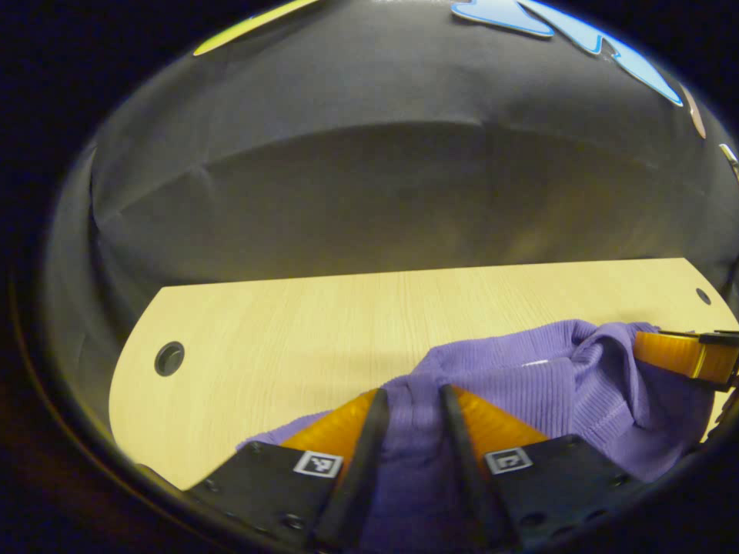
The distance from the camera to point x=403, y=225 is 10in.
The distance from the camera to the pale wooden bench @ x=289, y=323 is 9in.
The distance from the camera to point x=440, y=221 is 10in.
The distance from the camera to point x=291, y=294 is 10in.
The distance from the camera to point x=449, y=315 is 9in.
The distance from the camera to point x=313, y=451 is 3in.
